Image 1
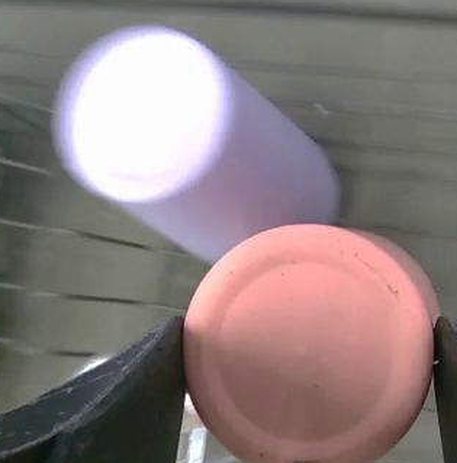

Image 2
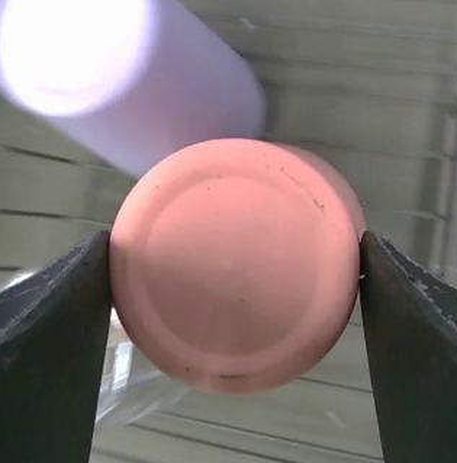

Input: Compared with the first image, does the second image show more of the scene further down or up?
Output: Down
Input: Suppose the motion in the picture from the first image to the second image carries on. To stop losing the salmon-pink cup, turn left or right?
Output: Left
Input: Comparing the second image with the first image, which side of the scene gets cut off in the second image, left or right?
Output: Left
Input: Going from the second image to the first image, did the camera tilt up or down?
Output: Up
